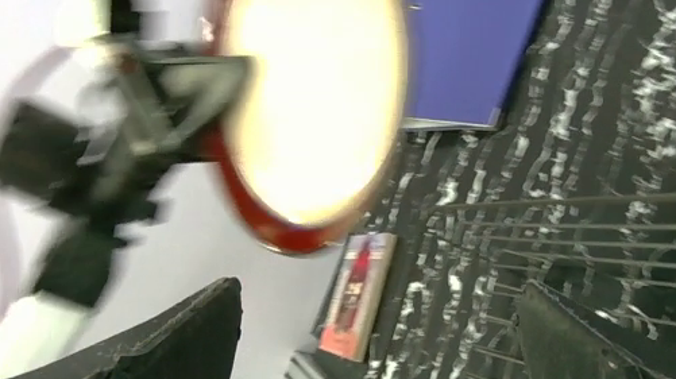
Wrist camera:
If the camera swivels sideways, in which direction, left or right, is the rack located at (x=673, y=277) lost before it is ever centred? Left
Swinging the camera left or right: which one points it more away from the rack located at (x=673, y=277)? Left
